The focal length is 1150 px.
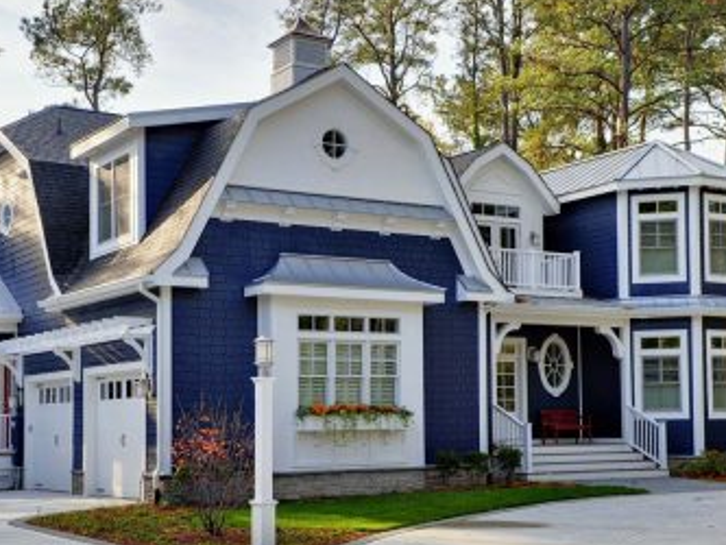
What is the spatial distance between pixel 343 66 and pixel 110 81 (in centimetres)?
2056

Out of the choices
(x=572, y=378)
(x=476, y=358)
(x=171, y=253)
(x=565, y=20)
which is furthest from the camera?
(x=565, y=20)

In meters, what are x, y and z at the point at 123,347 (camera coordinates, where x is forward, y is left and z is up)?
(17.68, 3.71, -1.16)

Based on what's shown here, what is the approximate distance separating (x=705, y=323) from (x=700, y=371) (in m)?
0.97

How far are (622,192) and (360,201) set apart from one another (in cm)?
710

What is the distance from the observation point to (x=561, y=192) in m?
24.8

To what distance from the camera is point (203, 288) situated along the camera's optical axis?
16888 mm

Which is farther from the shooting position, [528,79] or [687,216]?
[528,79]

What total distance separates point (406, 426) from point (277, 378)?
7.65 ft

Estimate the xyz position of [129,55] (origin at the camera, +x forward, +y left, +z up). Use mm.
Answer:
(37038, 7557, 7024)

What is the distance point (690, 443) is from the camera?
75.0 ft

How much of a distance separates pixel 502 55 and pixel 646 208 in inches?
519

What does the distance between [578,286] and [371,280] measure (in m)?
6.92

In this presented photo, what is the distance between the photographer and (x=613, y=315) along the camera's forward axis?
74.9ft

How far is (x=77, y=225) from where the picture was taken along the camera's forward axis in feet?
67.8

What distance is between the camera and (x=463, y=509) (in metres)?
15.5

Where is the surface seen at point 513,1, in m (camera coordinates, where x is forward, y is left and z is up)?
(35.13, -4.58, 8.27)

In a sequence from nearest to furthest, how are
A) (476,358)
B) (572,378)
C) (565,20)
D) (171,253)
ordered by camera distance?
1. (171,253)
2. (476,358)
3. (572,378)
4. (565,20)

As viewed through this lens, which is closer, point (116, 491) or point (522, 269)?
point (116, 491)

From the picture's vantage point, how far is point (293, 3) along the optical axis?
35695 millimetres

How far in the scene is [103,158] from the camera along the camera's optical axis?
768 inches

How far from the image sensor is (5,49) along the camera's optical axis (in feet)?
128

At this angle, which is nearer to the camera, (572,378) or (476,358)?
(476,358)
